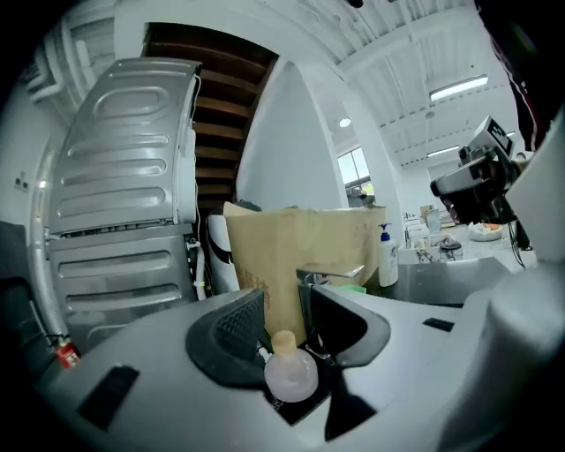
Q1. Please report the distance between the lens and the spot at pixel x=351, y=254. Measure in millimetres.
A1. 334 mm

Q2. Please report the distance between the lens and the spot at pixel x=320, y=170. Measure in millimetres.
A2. 838 mm

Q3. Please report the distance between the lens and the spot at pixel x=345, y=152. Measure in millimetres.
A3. 4139 mm

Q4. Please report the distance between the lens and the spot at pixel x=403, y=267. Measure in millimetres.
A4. 422 mm

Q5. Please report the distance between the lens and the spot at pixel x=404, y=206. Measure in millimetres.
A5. 4175 mm

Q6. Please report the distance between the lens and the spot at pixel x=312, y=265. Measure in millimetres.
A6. 233 mm

